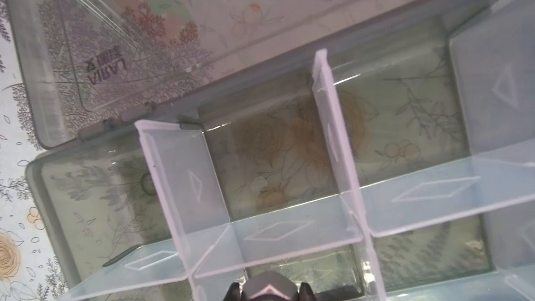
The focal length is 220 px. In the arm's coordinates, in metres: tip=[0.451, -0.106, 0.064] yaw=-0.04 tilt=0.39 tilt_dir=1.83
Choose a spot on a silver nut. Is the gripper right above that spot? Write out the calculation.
Silver nut: at (270, 292)
Spot straight below the gripper: (273, 290)
Offset right in the picture: about 0.000 m
Offset up in the picture: about 0.006 m
Picture right, in the arm's axes = (cos(yaw), sin(yaw)) = (cos(-0.04), sin(-0.04)) = (0.999, -0.040)
Picture up, in the arm's axes = (-sin(yaw), cos(yaw)) = (0.040, 0.999)
Move = offset right * picture right + offset up * picture up = 0.000 * (0.999, -0.040) + 0.006 * (0.040, 0.999) = (0.000, 0.006) m
Goal = tip + move = (0.451, -0.106) + (0.000, 0.006) = (0.451, -0.100) m
Distance to move = sqrt(0.000^2 + 0.006^2) = 0.006 m
Lined up (within 0.02 m)? 0.006 < 0.02, so yes
